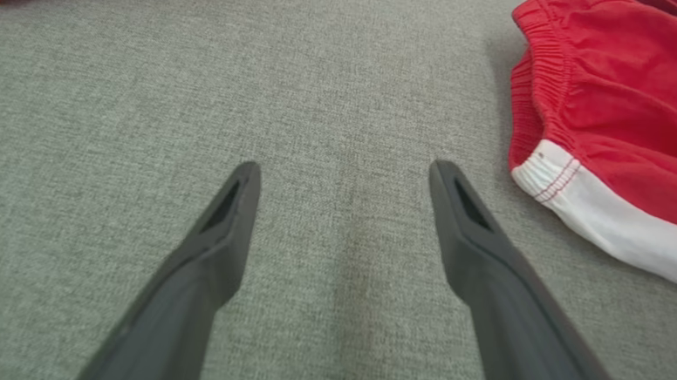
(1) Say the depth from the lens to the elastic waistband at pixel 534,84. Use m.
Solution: 0.183 m
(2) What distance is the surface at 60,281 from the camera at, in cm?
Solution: 12.6 cm
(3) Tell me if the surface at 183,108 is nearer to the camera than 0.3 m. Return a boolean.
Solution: True
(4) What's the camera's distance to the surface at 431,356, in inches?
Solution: 5.5 in
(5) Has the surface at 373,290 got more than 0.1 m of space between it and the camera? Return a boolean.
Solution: True
